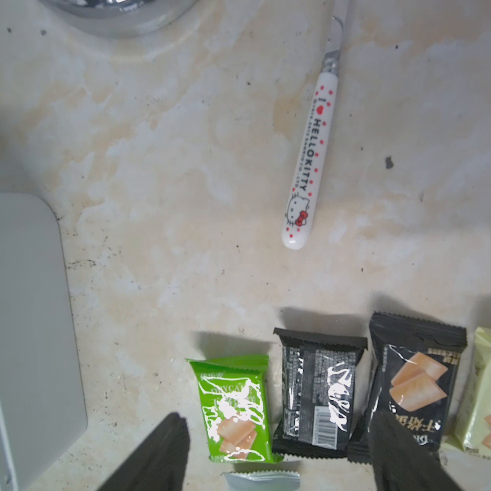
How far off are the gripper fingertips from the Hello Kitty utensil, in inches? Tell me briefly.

Estimated at 3.7 in.

